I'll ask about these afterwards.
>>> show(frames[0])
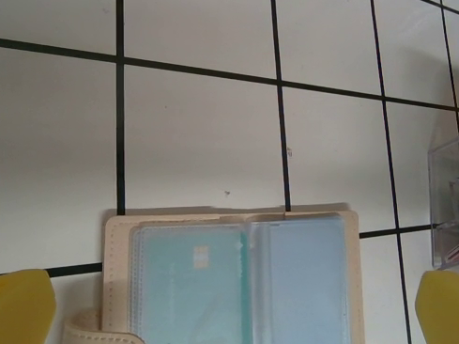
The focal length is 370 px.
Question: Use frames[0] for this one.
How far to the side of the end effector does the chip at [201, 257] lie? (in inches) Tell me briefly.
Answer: Roughly 0.6 inches to the left for the chip at [201, 257].

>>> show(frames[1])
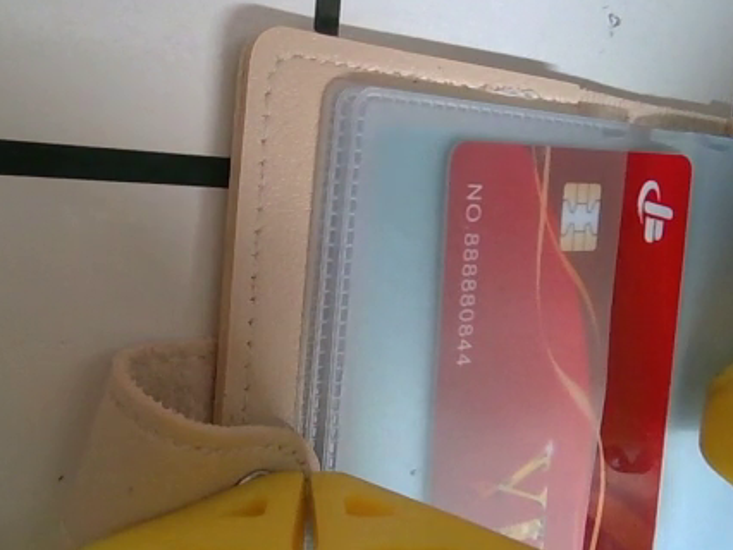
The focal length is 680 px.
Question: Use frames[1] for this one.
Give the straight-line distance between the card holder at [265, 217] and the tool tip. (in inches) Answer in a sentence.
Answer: The gap is 1.6 inches.

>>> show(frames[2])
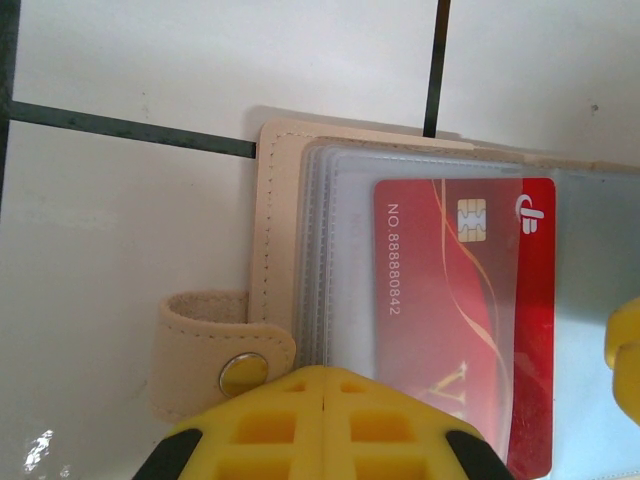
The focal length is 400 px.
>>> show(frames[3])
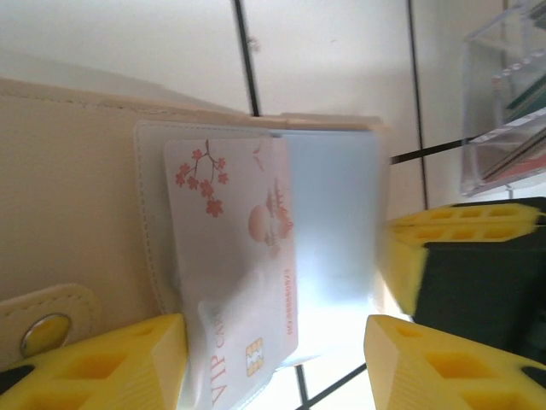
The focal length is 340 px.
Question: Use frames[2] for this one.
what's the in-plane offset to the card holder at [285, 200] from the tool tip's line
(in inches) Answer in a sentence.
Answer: You'd go 0.4 inches to the left and 1.5 inches up.

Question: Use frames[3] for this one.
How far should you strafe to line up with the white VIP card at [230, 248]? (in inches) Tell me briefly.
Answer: 0.6 inches to the left, roughly.

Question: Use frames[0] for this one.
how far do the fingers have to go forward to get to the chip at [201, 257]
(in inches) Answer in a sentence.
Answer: That'd be 2.9 inches.

